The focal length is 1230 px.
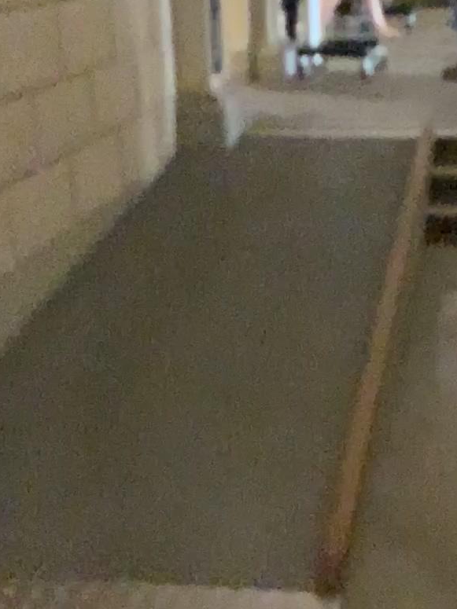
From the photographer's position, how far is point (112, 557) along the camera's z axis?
298cm

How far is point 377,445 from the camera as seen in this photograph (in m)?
3.60

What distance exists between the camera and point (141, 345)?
4137 mm

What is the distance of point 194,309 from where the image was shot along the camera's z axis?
4393mm

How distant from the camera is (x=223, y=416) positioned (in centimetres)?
363

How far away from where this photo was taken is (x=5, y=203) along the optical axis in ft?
14.0

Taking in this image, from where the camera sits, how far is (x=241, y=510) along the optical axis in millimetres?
3139
